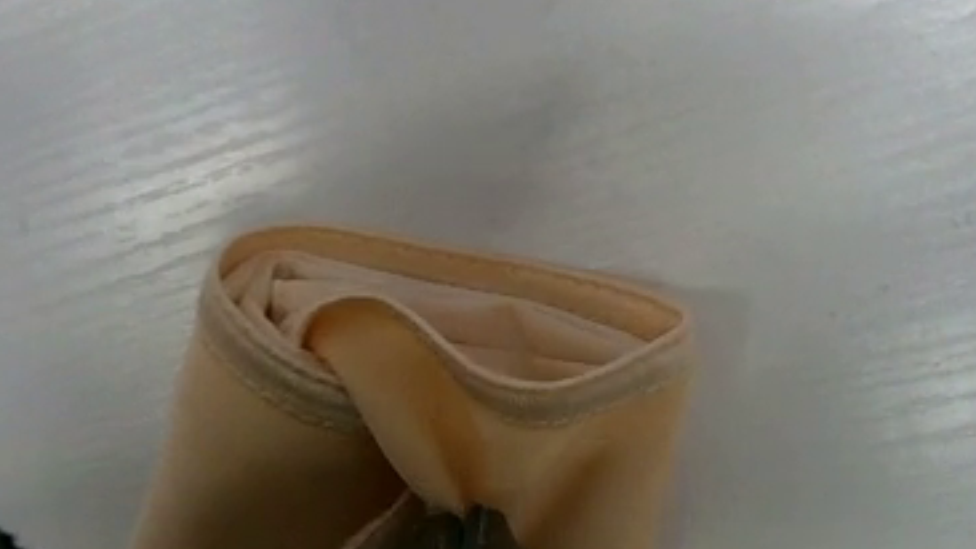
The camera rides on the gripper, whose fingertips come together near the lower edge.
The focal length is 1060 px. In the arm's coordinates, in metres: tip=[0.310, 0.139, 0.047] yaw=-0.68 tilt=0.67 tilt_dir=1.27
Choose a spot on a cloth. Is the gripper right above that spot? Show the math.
Cloth: pixel (372, 377)
Going straight down, the gripper lands at: (508, 492)
Error right in the image: about -0.010 m
Error up in the image: about 0.025 m
Image right, in the arm's axes = (cos(yaw), sin(yaw)) = (cos(-0.68), sin(-0.68)) = (0.778, -0.629)
Image up, in the arm's axes = (-sin(yaw), cos(yaw)) = (0.629, 0.778)
Move = error right * image right + error up * image up = -0.010 * (0.778, -0.629) + 0.025 * (0.629, 0.778) = (0.008, 0.026) m
New position = tip + move = (0.310, 0.139) + (0.008, 0.026) = (0.318, 0.165) m
Distance to move = sqrt(0.008^2 + 0.026^2) = 0.027 m
Lined up (within 0.02 m)? 0.027 >= 0.02, so no
